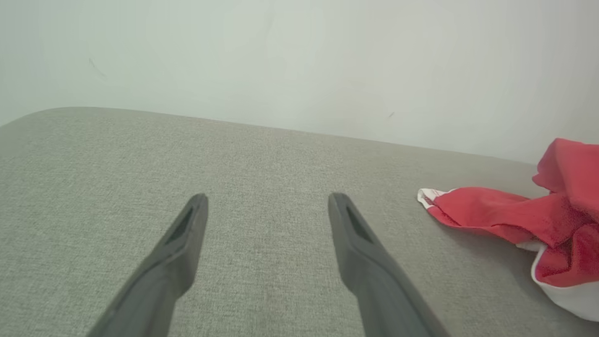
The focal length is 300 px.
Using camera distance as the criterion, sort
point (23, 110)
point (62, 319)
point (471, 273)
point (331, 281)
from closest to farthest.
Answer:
point (62, 319), point (331, 281), point (471, 273), point (23, 110)

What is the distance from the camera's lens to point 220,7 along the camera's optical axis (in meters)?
0.533

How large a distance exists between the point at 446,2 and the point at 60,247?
67.2 cm

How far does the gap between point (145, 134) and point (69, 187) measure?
0.434ft

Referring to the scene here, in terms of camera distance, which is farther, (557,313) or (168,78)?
(168,78)

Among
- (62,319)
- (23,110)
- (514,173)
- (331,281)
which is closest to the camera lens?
(62,319)

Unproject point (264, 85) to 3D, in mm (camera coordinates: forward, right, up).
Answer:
(601, -69, 162)

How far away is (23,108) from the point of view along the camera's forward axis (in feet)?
1.823

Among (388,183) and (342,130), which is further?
(342,130)

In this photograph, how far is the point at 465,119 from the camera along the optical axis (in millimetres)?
677

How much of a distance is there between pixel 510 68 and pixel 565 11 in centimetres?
12.8

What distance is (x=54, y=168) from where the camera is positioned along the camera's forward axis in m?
0.268

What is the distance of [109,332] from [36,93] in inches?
28.39

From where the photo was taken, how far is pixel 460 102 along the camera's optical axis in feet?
2.164

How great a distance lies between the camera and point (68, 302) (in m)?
0.161

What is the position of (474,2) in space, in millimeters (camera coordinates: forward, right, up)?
(577, 310, 294)

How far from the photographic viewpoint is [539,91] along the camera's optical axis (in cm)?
66.5

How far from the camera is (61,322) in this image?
15.0 centimetres

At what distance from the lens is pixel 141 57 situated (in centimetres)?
54.9

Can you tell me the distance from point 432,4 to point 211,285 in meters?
0.605

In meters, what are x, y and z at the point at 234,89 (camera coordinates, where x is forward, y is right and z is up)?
(0.597, -0.128, 0.155)

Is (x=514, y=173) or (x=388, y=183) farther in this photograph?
(x=514, y=173)
